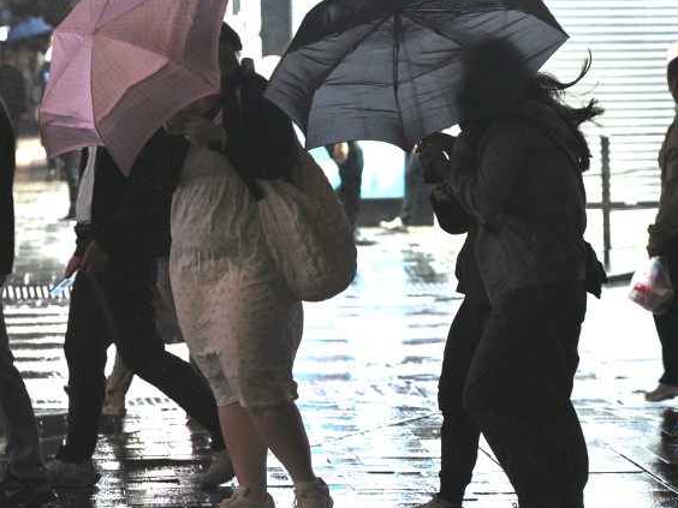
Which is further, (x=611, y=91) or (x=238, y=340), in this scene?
(x=611, y=91)

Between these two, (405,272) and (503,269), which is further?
(405,272)

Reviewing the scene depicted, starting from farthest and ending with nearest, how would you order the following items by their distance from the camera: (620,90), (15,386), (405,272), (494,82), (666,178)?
(620,90), (405,272), (666,178), (15,386), (494,82)

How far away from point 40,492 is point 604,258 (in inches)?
420

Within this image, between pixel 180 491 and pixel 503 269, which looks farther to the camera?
pixel 180 491

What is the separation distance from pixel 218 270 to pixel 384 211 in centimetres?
1540

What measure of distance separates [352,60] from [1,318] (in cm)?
202

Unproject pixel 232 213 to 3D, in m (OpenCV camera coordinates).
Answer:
(-0.40, -0.15, 6.17)

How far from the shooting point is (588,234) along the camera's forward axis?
753 inches

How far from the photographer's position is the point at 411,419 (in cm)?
886

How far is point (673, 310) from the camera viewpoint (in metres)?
9.32

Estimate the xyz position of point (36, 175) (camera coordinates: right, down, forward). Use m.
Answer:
(-6.45, -1.67, 35.06)

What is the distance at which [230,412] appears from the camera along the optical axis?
251 inches

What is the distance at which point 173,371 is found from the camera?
24.2 ft

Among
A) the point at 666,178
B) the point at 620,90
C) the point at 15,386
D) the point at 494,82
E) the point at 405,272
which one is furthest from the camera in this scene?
the point at 620,90

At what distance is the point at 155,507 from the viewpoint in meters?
6.86

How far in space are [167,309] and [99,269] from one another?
1.49 meters

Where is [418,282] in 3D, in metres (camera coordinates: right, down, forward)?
(0.75, 0.27, 15.65)

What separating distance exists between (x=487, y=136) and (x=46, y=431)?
146 inches

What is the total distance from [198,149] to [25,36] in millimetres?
37978

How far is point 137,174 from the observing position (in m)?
6.46

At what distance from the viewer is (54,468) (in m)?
7.23

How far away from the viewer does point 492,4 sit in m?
5.55
